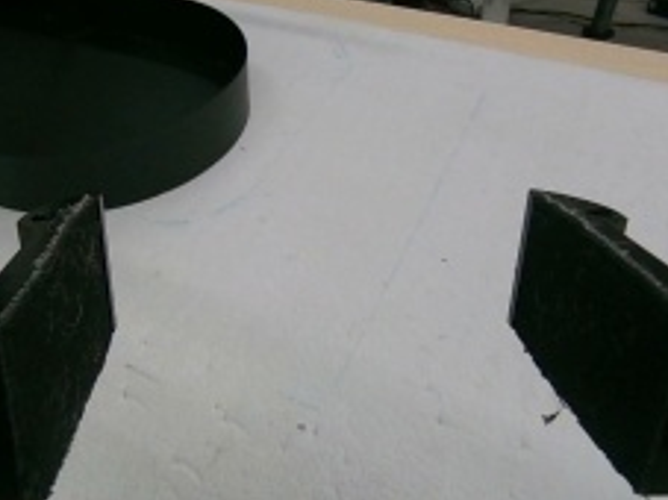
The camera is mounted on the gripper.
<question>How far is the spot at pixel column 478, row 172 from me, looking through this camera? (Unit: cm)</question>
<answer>28.7 cm.</answer>
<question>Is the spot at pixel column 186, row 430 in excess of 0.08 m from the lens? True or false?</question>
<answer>true</answer>
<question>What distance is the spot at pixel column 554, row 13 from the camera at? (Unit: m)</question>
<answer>Somewhere near 1.899 m.</answer>
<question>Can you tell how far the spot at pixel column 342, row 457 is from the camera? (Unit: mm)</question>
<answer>I'd estimate 186 mm.</answer>
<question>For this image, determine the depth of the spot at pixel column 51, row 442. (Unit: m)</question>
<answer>Approximately 0.084 m.</answer>
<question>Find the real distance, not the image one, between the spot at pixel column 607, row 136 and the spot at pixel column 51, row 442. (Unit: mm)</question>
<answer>Around 289 mm, point to point.</answer>
